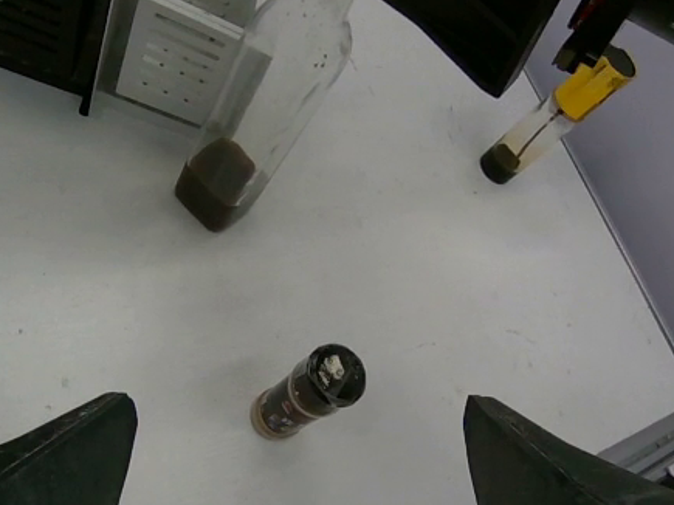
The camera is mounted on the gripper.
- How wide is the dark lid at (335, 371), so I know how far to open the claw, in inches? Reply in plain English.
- Edge to edge, the dark lid at (335, 371) spans 1.6 inches.
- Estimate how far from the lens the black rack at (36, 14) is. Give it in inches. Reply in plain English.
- The black rack at (36, 14) sits 16.3 inches from the camera.
